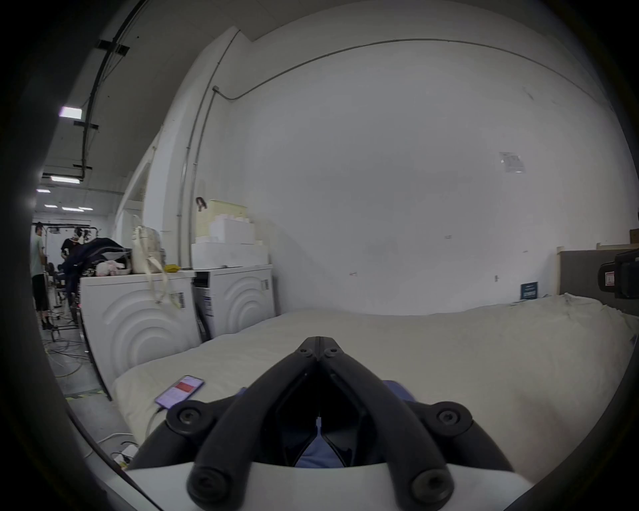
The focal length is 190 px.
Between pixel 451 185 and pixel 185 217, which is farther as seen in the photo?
pixel 185 217

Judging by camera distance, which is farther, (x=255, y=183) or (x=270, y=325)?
(x=255, y=183)

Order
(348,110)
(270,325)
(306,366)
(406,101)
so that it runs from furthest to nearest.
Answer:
(348,110) > (406,101) > (270,325) > (306,366)

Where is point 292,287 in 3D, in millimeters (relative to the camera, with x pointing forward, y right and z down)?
(1467, -219, 246)

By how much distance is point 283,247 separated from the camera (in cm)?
149.8

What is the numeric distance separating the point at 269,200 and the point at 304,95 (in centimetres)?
114.2

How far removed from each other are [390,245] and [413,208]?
0.289 m

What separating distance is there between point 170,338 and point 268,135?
6.042ft

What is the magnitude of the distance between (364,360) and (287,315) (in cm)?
69.2

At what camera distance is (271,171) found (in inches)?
61.21

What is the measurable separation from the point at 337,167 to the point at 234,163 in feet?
3.942

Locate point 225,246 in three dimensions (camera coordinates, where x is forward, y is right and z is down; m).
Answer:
(1.053, -0.572, -0.061)

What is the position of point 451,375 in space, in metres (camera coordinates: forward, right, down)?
(0.388, 0.380, 0.347)

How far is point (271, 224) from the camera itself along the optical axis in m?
1.547

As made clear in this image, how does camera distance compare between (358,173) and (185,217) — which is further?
(185,217)

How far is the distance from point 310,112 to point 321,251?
4.201ft

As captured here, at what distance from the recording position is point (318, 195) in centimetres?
137.0

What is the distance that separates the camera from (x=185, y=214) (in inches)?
59.53

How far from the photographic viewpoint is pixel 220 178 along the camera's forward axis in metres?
1.854

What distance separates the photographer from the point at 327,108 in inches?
52.27

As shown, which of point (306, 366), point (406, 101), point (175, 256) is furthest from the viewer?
point (175, 256)

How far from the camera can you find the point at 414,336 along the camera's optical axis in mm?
712

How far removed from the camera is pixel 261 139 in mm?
1618
